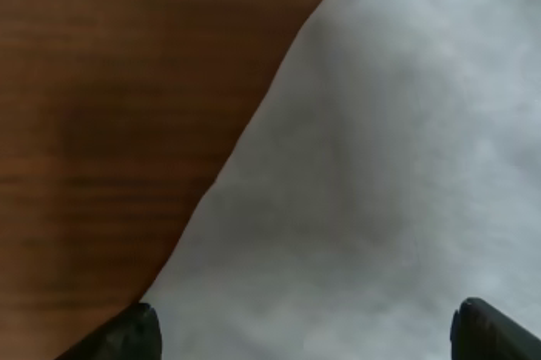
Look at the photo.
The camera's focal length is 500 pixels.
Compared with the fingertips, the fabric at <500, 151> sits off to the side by 6.1cm to the right.
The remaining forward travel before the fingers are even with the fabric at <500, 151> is 7.0cm.
